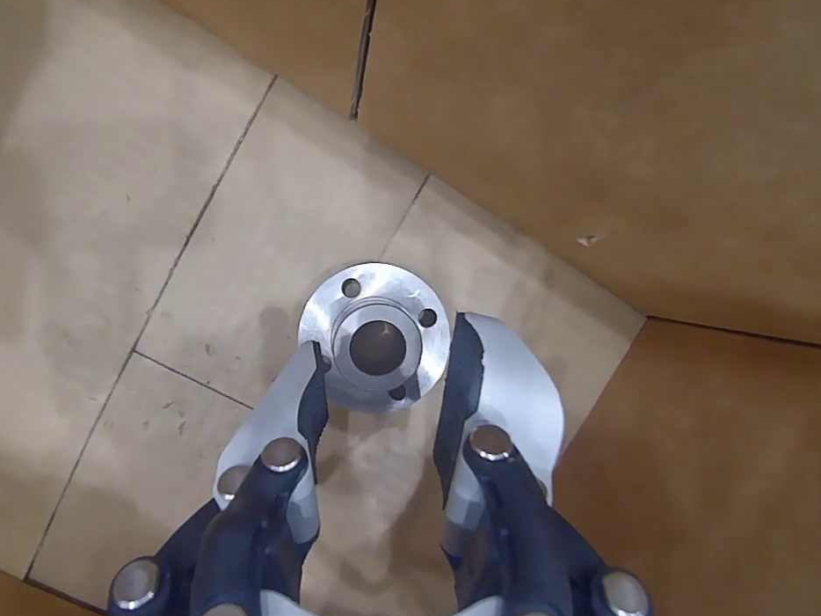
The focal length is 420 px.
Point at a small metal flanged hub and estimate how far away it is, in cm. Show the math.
Pixel: (377, 324)
Edges: (343, 270), (412, 403)
Span in the image = sqrt((412 - 343)^2 + (403 - 270)^2) = 150 px
True span ≈ 5.4 cm
Distance from the camera = focal length * true span / span in the image = 420 * 5.4 / 150 = 15.1 cm
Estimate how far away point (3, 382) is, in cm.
15.0
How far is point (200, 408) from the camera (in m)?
0.16
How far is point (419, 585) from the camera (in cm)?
18.6
